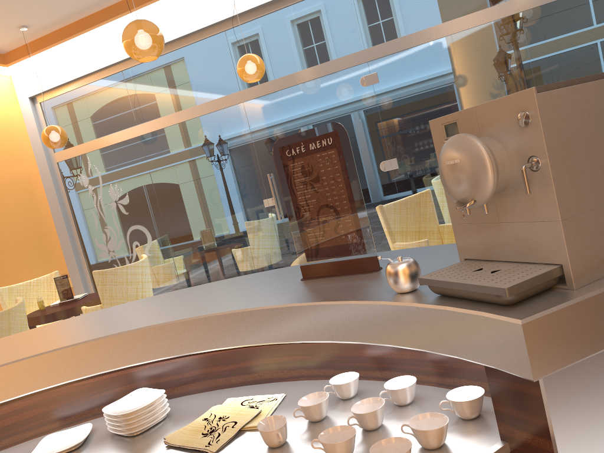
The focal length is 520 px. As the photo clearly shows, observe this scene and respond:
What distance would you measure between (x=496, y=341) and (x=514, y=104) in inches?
15.5

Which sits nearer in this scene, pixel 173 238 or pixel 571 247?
pixel 571 247

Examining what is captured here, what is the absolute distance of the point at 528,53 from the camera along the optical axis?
17.7 ft

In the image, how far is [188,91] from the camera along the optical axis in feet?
22.3

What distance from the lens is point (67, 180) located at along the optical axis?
775 centimetres

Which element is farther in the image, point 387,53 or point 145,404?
point 387,53

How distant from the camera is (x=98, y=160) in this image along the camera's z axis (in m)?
7.49

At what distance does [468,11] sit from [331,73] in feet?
5.25

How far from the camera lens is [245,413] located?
136 cm

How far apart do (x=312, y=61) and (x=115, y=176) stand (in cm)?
330

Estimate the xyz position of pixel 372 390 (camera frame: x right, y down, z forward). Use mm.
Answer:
(181, 420, 1341)

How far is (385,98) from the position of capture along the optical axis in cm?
596

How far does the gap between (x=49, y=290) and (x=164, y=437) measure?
595cm

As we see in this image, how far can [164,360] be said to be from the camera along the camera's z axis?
4.88ft

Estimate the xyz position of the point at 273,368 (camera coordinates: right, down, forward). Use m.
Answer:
(-0.08, 0.42, 1.55)

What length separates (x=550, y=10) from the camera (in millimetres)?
5257

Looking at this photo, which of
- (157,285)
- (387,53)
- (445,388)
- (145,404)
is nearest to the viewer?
(445,388)

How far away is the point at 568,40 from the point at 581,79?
5.15m

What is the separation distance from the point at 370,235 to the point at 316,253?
0.62ft

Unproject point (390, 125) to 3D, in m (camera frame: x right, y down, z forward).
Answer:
(1.02, -1.15, 5.99)

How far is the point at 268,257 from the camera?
22.4 ft

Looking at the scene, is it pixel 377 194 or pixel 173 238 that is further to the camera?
pixel 173 238

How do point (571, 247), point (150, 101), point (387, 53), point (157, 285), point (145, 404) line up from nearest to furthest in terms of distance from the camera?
1. point (571, 247)
2. point (145, 404)
3. point (387, 53)
4. point (150, 101)
5. point (157, 285)
